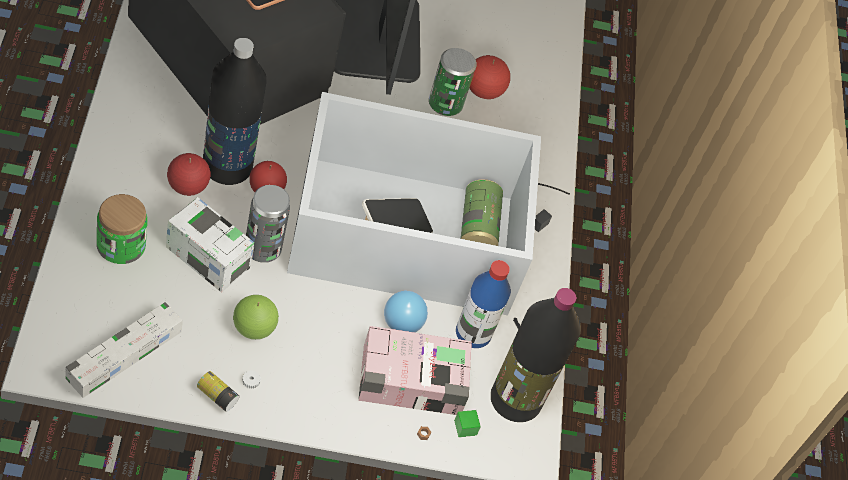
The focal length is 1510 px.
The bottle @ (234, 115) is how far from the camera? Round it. Roughly 2.4 m
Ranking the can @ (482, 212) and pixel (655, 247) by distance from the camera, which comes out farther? Pixel (655, 247)
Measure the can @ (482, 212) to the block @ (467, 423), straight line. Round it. Roughly 0.4 m
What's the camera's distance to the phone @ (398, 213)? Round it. Roughly 2.6 m
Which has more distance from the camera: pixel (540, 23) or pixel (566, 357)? Pixel (540, 23)
